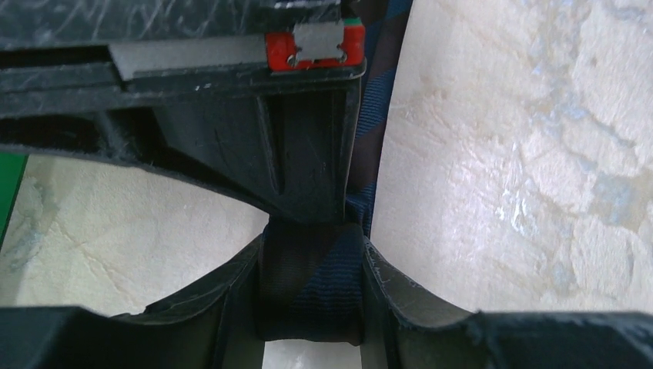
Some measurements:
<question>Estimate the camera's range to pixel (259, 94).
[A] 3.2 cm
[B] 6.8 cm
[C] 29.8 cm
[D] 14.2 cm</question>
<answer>[B] 6.8 cm</answer>
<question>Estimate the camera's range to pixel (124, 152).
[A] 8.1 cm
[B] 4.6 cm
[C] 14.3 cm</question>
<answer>[A] 8.1 cm</answer>
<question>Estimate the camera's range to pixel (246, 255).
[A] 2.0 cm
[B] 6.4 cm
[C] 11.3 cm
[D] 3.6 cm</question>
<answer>[C] 11.3 cm</answer>
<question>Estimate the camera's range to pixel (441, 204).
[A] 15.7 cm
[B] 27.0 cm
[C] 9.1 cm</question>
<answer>[A] 15.7 cm</answer>
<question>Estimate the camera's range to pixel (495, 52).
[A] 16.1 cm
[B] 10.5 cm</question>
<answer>[A] 16.1 cm</answer>
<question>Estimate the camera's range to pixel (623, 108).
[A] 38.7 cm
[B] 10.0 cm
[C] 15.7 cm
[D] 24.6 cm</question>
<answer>[C] 15.7 cm</answer>
